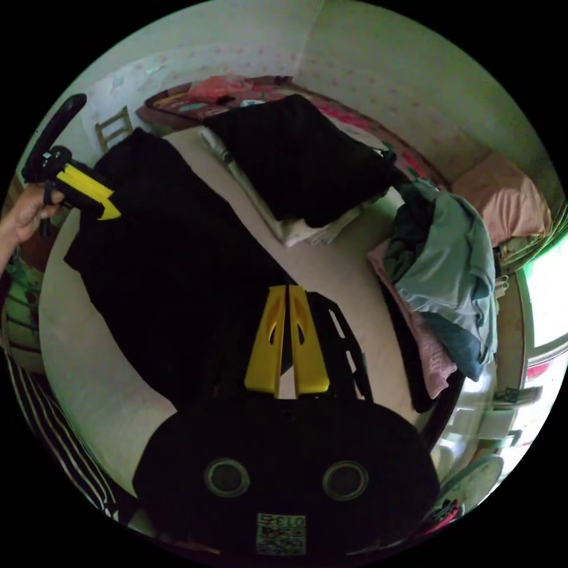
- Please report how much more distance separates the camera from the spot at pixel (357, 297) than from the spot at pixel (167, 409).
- It's 0.10 m deeper.
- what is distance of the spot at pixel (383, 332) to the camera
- It's roughly 0.25 m from the lens.
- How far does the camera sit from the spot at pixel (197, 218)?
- About 0.22 m.
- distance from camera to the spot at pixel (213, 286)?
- 0.20 m or so.
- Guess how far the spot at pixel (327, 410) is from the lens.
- The depth is 0.05 m.
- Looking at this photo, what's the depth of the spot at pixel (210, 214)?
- About 0.23 m from the camera.
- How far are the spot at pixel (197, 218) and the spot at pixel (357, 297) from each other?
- approx 0.28 m
